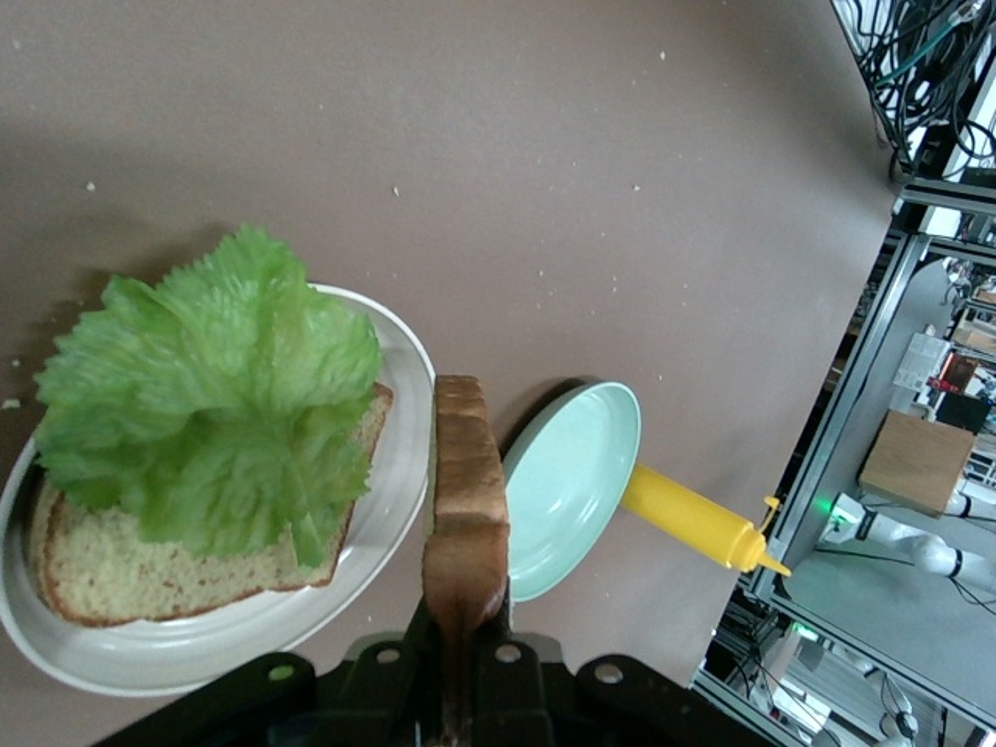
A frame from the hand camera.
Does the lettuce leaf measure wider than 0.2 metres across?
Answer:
no
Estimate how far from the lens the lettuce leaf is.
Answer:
about 0.227 metres
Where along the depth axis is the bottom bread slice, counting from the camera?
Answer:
about 0.240 metres
